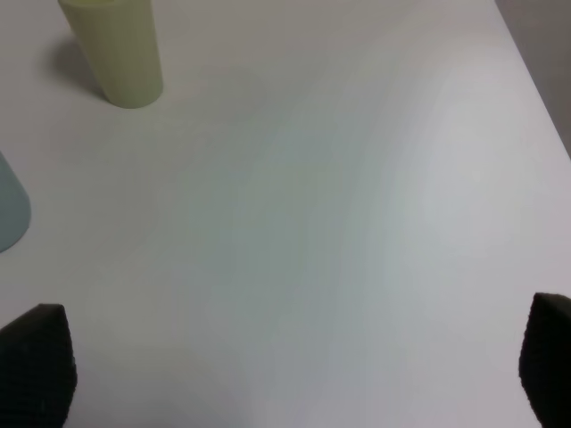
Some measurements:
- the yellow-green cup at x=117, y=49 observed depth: 0.42 meters
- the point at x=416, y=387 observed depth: 0.35 meters
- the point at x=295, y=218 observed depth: 0.43 meters
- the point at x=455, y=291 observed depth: 0.40 meters
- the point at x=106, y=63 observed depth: 0.44 meters
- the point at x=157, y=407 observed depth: 0.33 meters
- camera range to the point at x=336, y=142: 0.48 meters
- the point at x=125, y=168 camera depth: 0.45 meters
